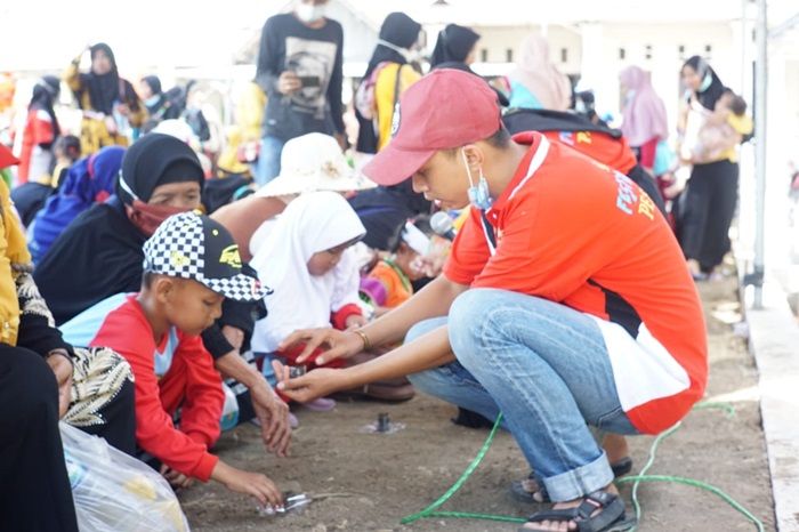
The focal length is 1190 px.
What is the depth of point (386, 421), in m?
4.30
